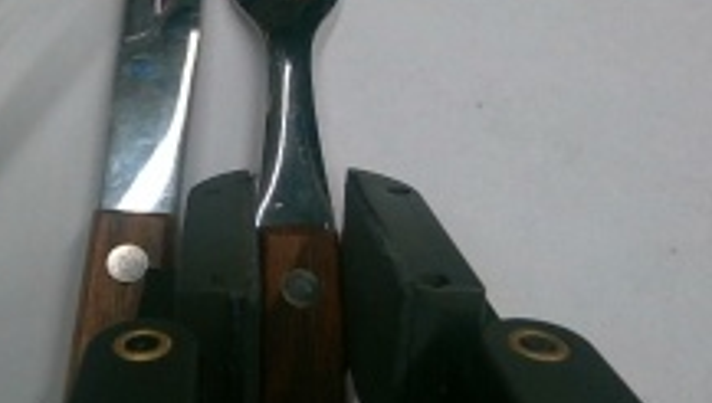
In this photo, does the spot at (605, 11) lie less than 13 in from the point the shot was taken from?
Yes
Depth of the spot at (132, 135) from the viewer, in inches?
4.6 in
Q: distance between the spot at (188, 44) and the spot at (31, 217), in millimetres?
43 mm
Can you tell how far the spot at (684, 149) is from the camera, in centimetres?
14.0 cm
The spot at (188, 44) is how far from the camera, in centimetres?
12.8 cm
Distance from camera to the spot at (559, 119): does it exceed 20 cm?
No
